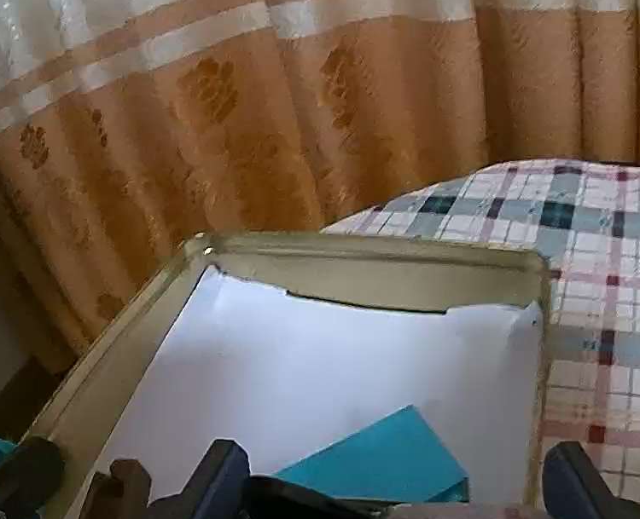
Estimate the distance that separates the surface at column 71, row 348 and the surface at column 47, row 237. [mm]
About 434 mm.
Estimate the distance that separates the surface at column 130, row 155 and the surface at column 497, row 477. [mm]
About 631 mm.
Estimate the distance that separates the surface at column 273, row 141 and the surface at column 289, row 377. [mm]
About 439 mm.
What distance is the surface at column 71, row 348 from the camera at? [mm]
About 1194 mm.
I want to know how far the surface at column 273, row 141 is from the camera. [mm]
About 635 mm.
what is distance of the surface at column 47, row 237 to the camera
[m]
About 0.867 m.
